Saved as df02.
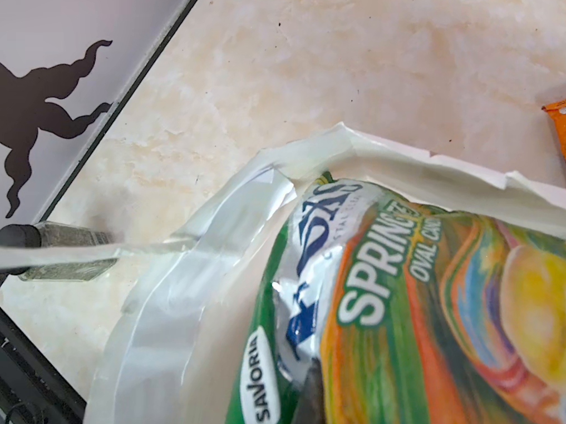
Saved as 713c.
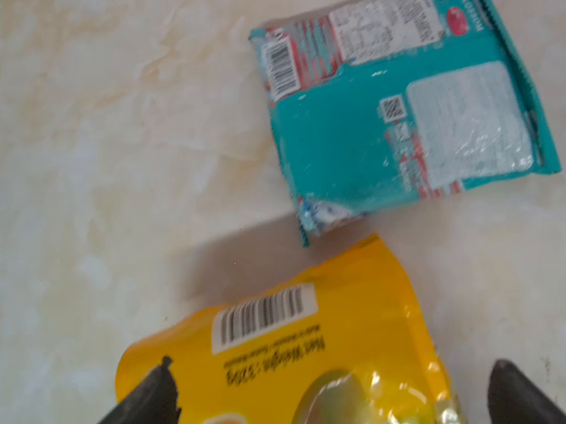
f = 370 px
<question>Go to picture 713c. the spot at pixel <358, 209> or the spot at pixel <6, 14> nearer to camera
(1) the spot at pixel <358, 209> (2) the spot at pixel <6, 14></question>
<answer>1</answer>
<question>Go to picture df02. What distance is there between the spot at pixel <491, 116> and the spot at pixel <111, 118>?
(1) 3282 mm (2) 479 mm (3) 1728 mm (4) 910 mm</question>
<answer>2</answer>
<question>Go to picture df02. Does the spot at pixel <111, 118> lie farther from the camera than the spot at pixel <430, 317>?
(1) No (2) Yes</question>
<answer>2</answer>
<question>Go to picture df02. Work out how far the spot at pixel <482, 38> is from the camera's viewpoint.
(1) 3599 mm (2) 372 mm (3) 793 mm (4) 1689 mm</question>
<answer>2</answer>
